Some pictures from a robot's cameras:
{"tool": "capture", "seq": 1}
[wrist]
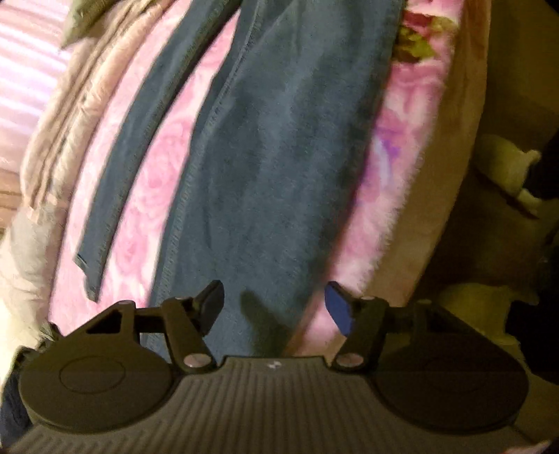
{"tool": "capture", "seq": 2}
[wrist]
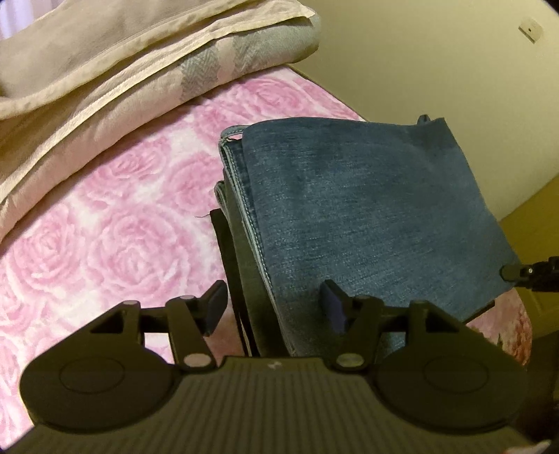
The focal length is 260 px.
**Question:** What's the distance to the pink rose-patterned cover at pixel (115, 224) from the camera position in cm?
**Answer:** 25.5 cm from the camera.

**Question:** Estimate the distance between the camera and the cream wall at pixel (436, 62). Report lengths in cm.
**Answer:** 78.7 cm from the camera.

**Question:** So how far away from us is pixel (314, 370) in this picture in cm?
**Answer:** Close to 5.9 cm.

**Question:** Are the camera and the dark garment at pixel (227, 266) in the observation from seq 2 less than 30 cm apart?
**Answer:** yes

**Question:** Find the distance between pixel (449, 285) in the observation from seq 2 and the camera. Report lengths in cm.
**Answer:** Around 19.3 cm.

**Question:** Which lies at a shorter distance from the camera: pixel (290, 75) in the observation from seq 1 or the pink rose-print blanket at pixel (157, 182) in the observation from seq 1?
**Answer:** The nearer one is pixel (290, 75) in the observation from seq 1.

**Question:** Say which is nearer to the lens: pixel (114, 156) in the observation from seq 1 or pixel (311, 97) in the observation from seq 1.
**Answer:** pixel (311, 97) in the observation from seq 1

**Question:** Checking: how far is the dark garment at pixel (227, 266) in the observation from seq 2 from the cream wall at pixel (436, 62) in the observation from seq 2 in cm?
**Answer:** Looks like 117.7 cm.

